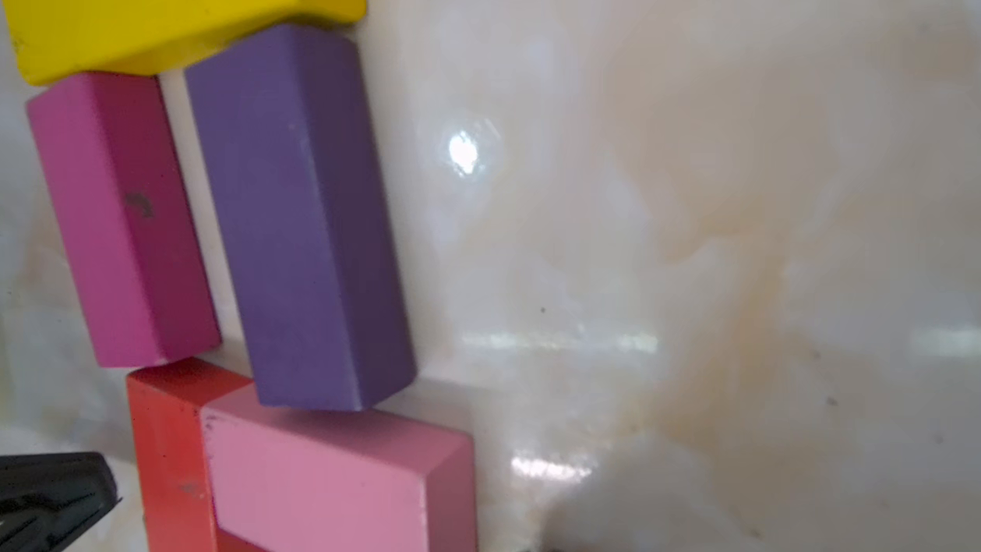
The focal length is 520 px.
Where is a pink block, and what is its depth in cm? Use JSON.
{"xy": [350, 492], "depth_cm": 9.7}
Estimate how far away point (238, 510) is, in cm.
11.4
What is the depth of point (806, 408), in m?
0.076
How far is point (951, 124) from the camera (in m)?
0.063
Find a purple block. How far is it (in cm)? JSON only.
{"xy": [277, 92], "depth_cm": 8.6}
